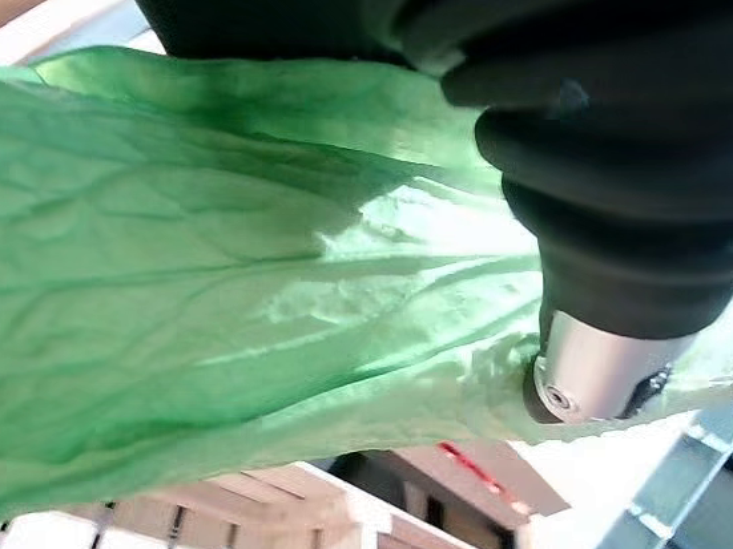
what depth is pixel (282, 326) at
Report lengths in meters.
About 0.101 meters.
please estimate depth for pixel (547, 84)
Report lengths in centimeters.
About 5.7 centimeters.
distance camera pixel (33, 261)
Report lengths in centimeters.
About 8.8 centimeters.
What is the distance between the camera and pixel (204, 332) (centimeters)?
About 9.5 centimeters.
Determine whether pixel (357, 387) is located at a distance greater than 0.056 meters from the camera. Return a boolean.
True
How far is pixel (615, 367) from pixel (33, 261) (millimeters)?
About 131 millimeters.
